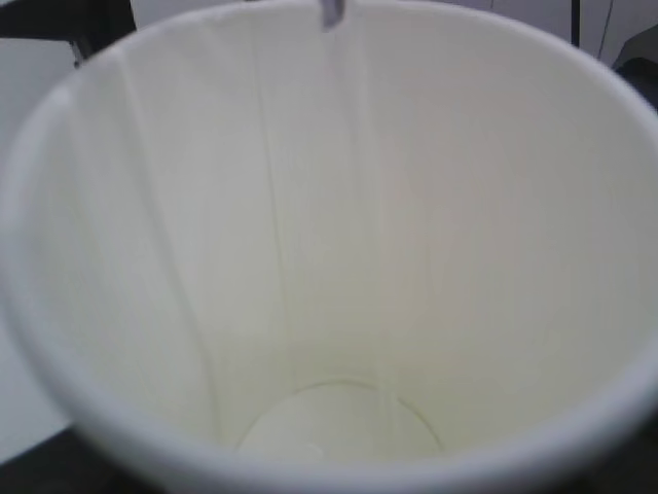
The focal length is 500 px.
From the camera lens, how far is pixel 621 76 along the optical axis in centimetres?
36.5

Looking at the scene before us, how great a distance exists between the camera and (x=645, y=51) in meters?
0.35

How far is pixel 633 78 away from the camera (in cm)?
36.2
